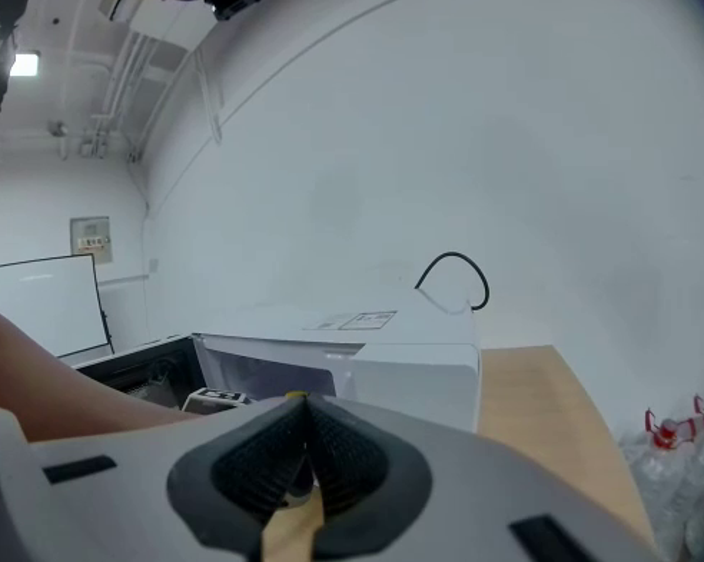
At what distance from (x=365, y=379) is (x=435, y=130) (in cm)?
69.5

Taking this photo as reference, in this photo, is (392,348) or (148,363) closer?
(392,348)

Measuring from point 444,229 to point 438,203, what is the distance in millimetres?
74

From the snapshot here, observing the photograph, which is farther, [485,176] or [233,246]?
[233,246]

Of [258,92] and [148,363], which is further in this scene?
[258,92]

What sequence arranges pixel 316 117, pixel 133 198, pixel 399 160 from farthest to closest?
1. pixel 133 198
2. pixel 316 117
3. pixel 399 160

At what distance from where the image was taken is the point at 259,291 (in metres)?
0.937

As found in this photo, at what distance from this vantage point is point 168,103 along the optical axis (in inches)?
43.17

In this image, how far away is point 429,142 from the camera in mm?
569

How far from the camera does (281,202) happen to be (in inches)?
32.11

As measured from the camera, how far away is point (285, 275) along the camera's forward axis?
856 mm

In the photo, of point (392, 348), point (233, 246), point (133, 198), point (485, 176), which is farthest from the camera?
point (133, 198)

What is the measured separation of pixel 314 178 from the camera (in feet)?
2.427

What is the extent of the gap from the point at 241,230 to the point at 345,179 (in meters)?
0.581

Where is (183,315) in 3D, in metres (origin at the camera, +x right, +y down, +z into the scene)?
(-1.301, 0.272, 1.361)

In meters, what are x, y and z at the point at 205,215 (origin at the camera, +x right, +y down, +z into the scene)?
(-0.851, -0.401, 1.062)

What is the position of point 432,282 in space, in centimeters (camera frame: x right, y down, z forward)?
(23.5, 0.4, 62.6)

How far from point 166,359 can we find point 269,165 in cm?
84.5

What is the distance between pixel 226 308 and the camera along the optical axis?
1078mm

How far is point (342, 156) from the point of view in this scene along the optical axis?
26.87 inches

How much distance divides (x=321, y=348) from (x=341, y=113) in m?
0.801

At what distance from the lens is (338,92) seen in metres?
0.644

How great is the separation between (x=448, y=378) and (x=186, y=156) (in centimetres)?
179.4
